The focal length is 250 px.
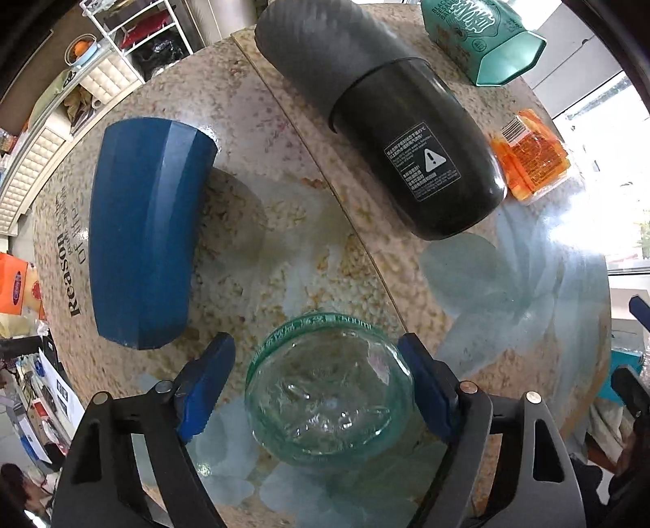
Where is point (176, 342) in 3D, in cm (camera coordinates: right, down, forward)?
(-10.0, 5.0, 14.8)

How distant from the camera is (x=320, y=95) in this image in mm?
109

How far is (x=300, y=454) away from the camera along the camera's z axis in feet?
0.228

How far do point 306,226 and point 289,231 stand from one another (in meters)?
0.011

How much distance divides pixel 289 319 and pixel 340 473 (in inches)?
5.34

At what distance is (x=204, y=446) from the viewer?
0.146m

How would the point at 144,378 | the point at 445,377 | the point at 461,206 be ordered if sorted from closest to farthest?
the point at 445,377 → the point at 461,206 → the point at 144,378

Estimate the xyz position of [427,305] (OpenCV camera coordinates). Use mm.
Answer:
(72, 23, 154)

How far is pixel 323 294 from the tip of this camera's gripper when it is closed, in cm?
2.9

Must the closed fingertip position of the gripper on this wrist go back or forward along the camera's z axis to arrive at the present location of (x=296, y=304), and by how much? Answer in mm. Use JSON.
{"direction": "forward", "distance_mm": 21}

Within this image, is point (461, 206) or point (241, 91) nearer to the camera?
point (461, 206)

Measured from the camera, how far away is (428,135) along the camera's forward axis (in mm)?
89

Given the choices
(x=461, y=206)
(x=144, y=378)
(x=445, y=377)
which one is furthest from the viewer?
(x=144, y=378)

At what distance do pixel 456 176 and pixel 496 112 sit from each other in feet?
0.579

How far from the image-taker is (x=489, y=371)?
0.154 metres

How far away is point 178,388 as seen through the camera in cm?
6.9

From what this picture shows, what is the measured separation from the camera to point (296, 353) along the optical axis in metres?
0.073

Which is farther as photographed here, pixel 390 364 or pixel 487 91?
pixel 487 91

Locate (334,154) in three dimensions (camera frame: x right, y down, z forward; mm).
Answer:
(10, -77, 155)

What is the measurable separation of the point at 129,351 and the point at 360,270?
0.186 metres

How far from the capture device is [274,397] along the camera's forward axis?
2.78 inches

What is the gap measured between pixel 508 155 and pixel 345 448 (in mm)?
200

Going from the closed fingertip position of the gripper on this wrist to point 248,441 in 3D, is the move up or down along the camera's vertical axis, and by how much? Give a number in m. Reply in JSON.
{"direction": "down", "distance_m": 0.092}

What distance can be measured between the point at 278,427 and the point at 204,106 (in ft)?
0.710

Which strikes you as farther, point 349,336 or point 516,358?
point 516,358

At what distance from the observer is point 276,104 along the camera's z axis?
0.155 m

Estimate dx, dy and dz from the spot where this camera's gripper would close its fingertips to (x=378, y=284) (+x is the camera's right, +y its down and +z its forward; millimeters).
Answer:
(37, -26, 23)
